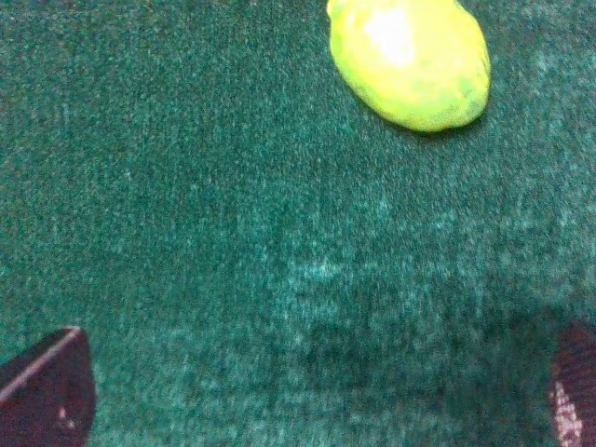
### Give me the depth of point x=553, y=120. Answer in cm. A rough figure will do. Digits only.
32

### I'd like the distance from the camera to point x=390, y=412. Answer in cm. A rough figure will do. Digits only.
33

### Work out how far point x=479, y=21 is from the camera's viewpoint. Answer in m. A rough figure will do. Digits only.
0.32

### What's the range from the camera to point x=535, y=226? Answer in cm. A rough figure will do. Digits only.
33

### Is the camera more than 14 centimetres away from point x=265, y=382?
yes

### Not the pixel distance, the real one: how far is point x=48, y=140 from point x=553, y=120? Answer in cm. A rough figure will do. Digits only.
28

